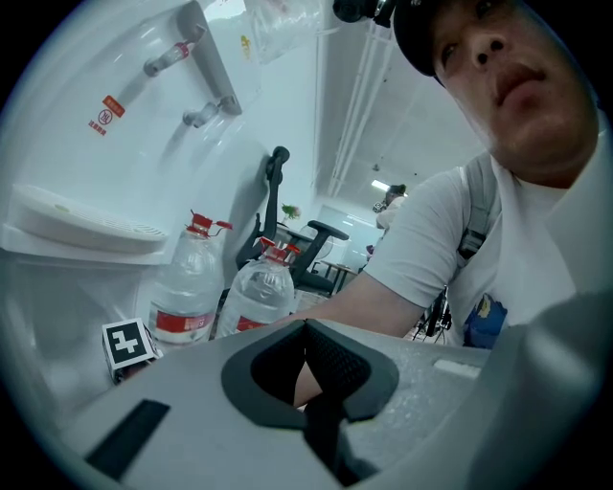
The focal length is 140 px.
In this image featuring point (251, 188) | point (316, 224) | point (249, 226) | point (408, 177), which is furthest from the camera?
point (408, 177)

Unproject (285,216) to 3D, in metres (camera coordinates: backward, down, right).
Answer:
(-1.596, -0.312, -0.231)

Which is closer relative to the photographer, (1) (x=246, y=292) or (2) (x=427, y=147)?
(1) (x=246, y=292)

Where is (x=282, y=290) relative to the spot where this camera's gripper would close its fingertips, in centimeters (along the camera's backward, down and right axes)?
(-40.7, 11.7, -9.8)

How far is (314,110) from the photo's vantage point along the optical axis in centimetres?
136.7

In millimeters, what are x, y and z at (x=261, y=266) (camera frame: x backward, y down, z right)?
(-513, 81, -166)

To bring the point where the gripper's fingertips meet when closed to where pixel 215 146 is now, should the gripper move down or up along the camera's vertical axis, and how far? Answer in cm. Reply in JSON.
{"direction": "up", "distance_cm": 25.2}

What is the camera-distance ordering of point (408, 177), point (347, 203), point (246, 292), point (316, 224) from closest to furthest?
1. point (246, 292)
2. point (316, 224)
3. point (408, 177)
4. point (347, 203)

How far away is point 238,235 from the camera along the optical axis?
0.971 metres

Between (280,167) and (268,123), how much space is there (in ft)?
1.177

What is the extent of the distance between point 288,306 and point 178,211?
488 millimetres

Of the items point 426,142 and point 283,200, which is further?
point 426,142

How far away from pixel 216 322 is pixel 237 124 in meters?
0.672

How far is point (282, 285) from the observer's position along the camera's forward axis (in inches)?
20.50

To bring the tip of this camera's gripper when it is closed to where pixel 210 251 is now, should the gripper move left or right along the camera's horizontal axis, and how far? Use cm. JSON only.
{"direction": "left", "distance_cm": 28.5}

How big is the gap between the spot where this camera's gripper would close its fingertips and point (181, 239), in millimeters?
401

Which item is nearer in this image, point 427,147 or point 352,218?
point 427,147

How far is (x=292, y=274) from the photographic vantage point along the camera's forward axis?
72.5 centimetres

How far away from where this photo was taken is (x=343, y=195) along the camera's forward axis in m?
4.528

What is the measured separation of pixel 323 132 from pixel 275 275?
99.22 inches

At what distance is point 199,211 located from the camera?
567 mm

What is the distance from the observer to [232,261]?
39.39 inches

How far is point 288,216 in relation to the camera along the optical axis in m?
1.600

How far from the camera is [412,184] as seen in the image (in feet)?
11.029

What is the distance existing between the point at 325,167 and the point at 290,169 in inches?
87.34

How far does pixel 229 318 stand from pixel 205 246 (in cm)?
28.0

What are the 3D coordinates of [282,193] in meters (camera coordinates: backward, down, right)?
(-1.529, -0.559, -0.268)
